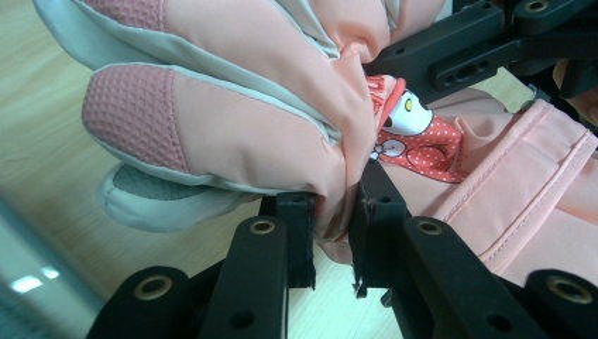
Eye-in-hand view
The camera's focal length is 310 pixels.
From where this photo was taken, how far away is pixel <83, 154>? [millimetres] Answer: 241 mm
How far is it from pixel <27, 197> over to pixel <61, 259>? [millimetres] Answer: 54 mm
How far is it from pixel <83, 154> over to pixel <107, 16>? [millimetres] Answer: 219 mm
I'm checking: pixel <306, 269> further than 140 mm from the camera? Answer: no
